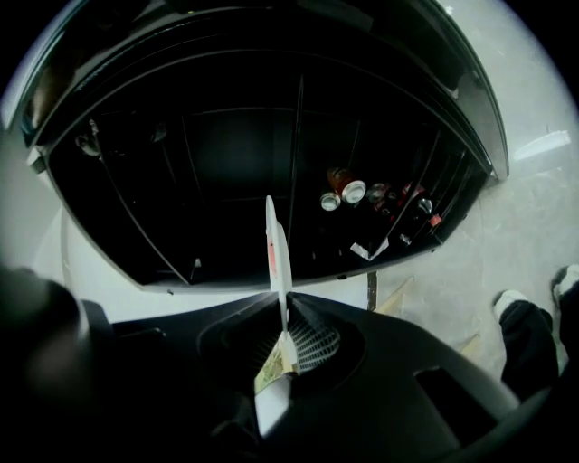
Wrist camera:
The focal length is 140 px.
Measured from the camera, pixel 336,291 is 77.2 centimetres away.
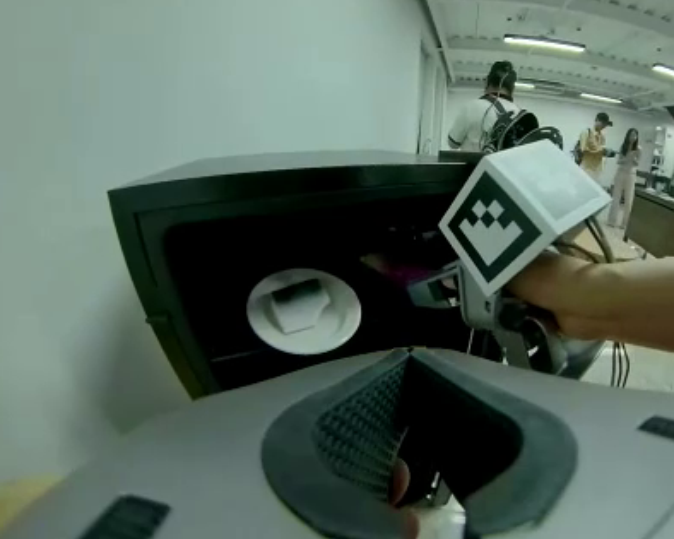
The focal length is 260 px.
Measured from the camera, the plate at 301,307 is 30.4 centimetres away.
